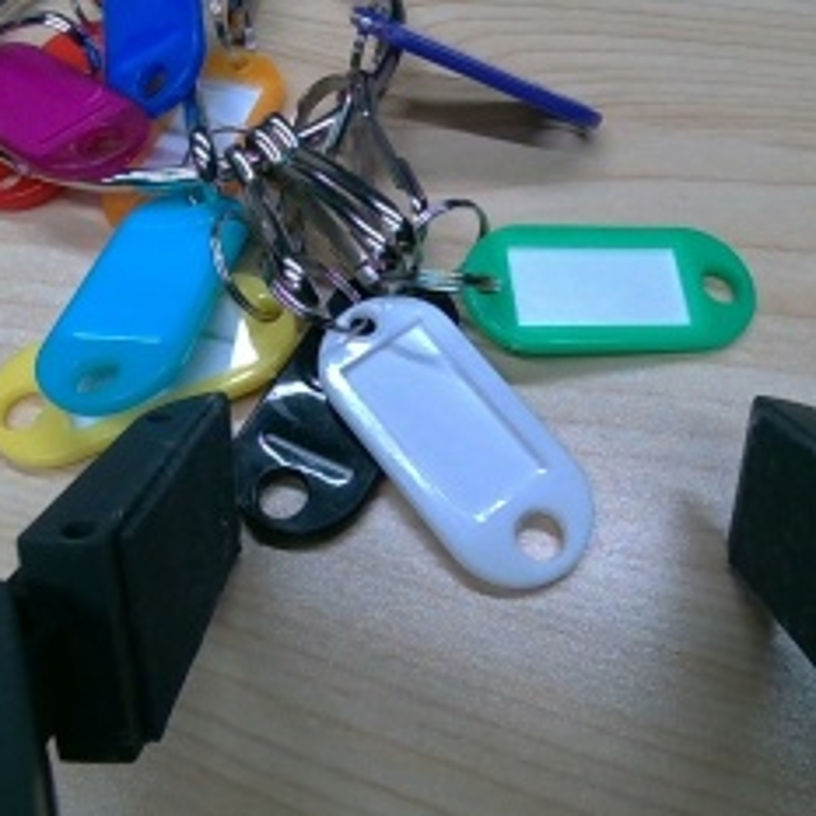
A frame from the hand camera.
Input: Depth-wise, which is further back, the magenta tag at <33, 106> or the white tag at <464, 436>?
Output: The magenta tag is deeper.
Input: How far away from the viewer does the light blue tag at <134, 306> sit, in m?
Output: The depth is 0.109 m.
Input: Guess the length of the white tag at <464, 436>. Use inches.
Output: That's around 1.9 in.
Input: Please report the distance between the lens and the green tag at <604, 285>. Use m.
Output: It's 0.120 m away.
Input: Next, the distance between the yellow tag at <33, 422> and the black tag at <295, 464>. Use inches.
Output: ~1.6 in
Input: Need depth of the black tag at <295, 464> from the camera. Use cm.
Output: Its depth is about 10.9 cm.
